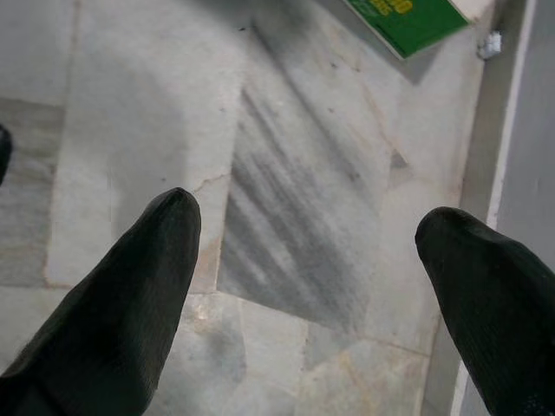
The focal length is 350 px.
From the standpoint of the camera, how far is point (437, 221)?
9.5cm

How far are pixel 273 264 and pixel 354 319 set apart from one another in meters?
0.213

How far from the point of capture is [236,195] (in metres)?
0.661

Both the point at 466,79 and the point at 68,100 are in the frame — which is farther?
the point at 466,79

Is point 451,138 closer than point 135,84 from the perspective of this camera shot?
No

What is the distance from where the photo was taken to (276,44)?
661 millimetres

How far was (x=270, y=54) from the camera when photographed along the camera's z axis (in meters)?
0.660

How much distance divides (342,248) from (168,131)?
403 mm

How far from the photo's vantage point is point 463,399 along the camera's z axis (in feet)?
2.280

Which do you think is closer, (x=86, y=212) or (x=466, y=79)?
(x=86, y=212)

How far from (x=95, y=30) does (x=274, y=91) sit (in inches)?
12.65

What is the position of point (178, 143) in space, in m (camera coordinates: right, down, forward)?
(-0.177, -0.111, 0.633)

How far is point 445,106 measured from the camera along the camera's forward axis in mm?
754

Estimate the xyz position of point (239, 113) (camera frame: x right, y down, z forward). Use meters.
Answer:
(-0.069, -0.169, 0.654)

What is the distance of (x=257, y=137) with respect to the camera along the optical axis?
66.5cm

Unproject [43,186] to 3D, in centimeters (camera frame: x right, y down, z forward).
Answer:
(-39.1, -3.1, 58.9)

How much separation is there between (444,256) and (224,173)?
1.924ft

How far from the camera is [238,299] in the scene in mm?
672

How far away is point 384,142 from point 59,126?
0.604 m

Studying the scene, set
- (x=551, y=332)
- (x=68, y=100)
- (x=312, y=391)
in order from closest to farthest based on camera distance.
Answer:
(x=551, y=332) < (x=68, y=100) < (x=312, y=391)

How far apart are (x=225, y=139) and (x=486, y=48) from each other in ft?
1.926

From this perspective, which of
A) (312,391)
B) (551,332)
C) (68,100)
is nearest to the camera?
(551,332)

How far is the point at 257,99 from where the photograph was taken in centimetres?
66.0
